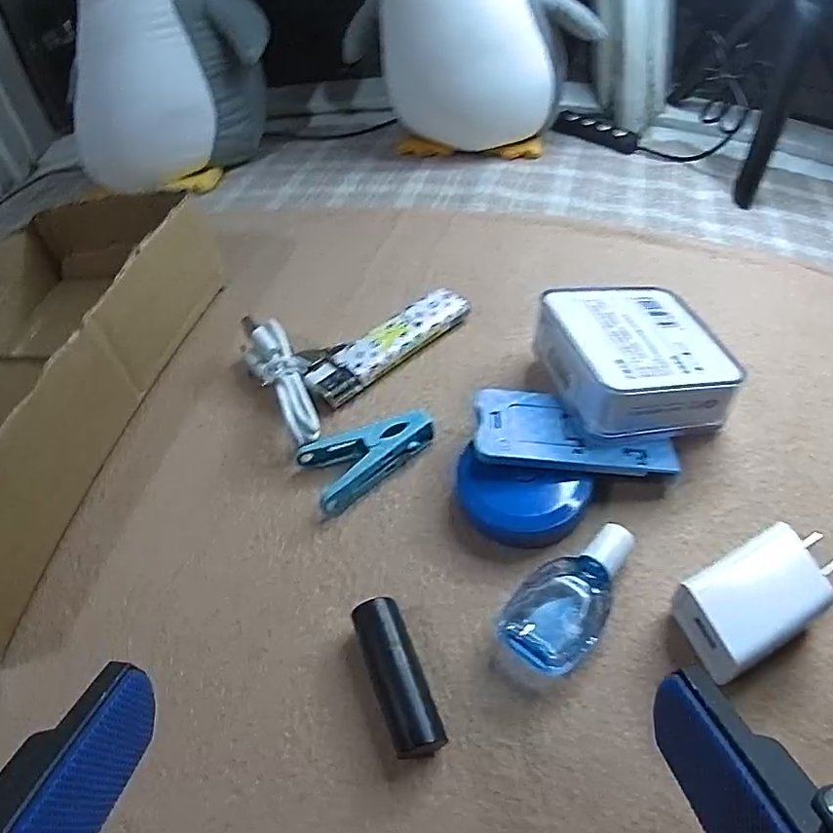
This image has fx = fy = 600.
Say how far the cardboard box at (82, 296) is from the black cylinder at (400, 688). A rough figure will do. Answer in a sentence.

The black cylinder at (400, 688) lies at a distance from the cardboard box at (82, 296) of about 34 cm.

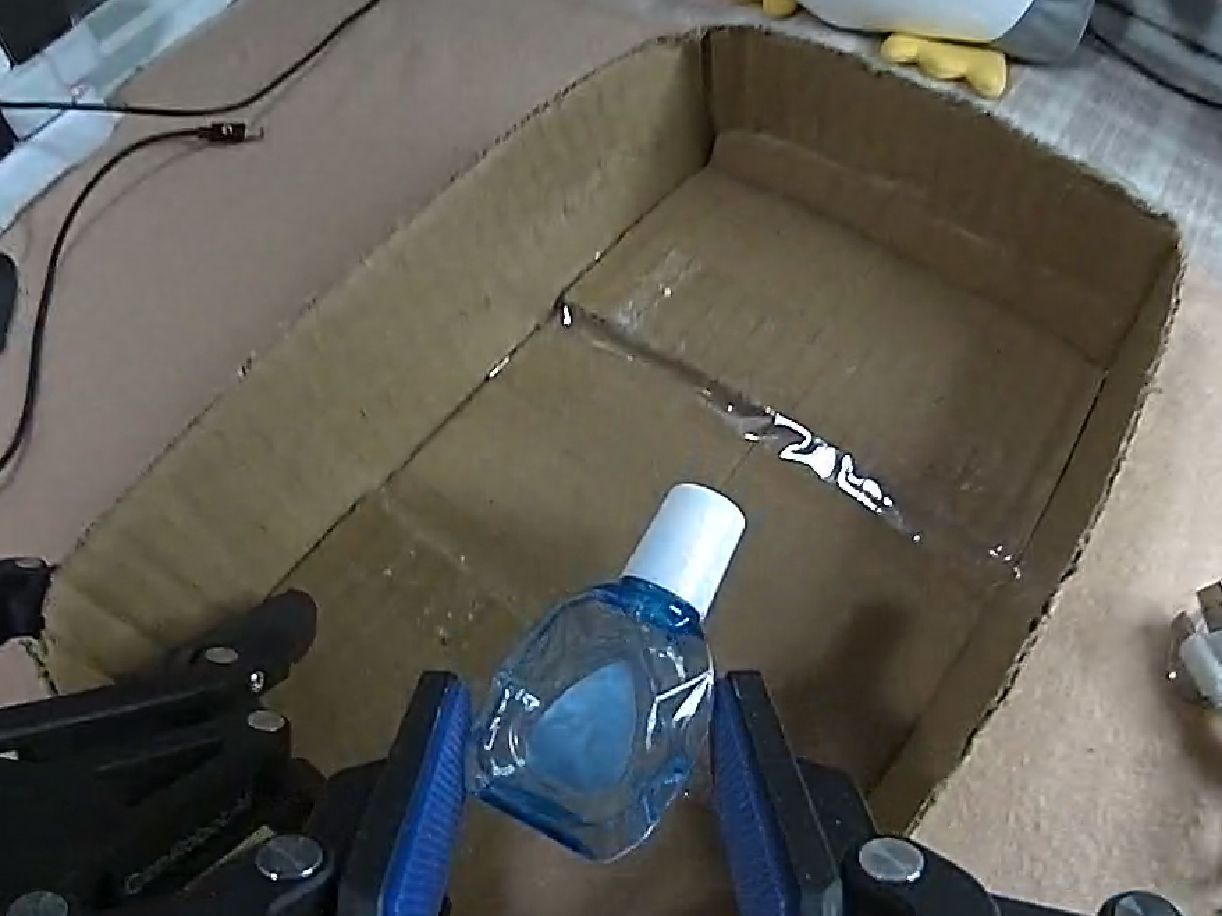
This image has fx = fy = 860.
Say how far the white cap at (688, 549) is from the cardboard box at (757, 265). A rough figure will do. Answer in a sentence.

The cardboard box at (757, 265) lies at a distance from the white cap at (688, 549) of about 16 cm.

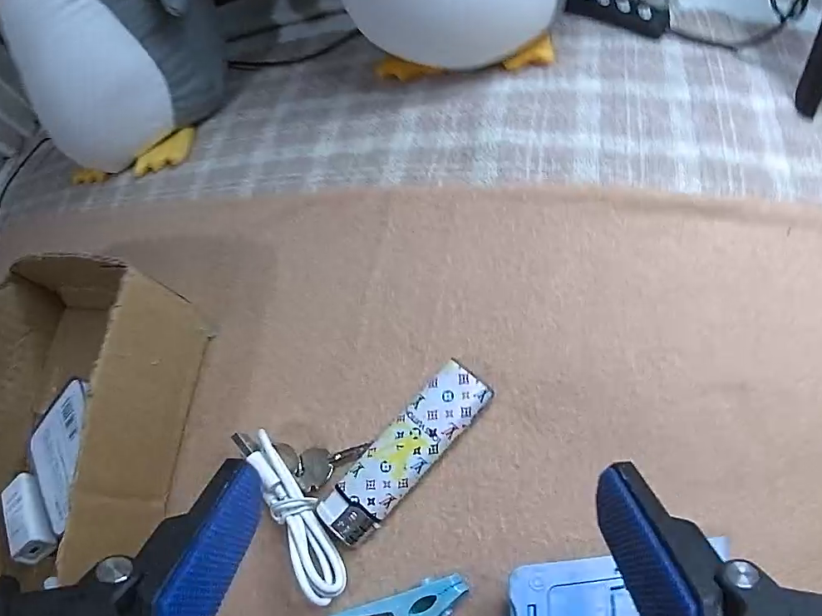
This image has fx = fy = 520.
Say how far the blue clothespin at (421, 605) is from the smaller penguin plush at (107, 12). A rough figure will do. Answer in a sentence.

The smaller penguin plush at (107, 12) lies at a distance from the blue clothespin at (421, 605) of about 37 cm.

